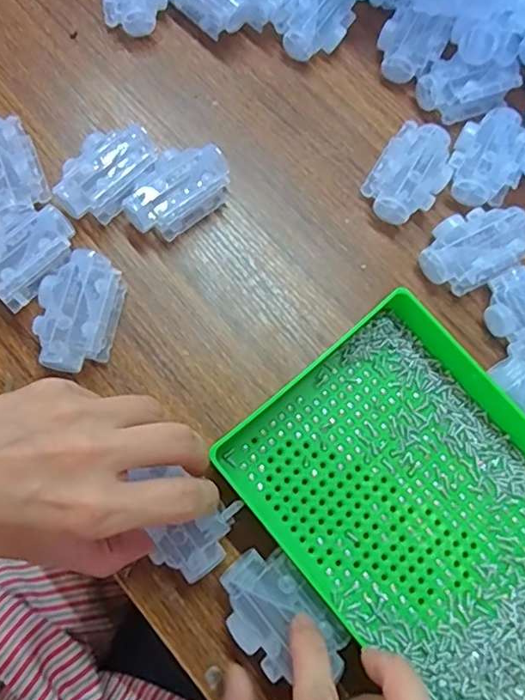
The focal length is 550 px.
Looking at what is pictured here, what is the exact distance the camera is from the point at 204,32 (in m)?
0.388

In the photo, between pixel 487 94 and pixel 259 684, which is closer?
pixel 259 684

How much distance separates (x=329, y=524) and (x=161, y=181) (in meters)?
0.224

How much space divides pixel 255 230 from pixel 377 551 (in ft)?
0.671

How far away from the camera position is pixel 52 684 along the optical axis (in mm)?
372

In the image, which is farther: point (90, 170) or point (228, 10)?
point (228, 10)

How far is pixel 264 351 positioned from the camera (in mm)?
347

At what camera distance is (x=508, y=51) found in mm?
370

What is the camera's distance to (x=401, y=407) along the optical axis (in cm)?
33.8

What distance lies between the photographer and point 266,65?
1.290 ft

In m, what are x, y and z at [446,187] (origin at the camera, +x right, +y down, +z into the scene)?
(0.124, -0.111, 0.378)

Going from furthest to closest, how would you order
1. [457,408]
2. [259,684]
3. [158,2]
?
[158,2] > [457,408] > [259,684]

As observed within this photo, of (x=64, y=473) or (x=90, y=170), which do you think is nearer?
(x=64, y=473)

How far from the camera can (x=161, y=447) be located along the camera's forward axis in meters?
0.248

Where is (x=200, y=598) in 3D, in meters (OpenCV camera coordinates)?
(-0.034, 0.133, 0.311)

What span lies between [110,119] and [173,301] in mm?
137

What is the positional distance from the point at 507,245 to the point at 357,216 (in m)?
0.094

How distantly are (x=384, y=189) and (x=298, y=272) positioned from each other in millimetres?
78

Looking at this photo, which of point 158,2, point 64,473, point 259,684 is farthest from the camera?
point 158,2

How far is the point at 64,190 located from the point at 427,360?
0.244 meters

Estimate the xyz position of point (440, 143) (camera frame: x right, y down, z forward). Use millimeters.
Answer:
(118, -138, 370)

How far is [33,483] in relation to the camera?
220 millimetres

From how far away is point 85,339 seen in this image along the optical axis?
303mm
